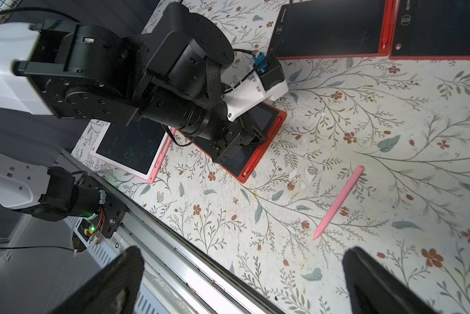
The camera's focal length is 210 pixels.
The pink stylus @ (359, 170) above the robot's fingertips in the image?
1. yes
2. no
1
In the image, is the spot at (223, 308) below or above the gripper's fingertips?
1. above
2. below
2
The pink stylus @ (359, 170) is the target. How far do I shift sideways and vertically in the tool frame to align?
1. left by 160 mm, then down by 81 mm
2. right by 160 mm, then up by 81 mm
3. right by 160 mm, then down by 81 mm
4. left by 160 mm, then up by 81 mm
3
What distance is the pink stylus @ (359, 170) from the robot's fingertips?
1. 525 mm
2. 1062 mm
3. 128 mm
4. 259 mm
4
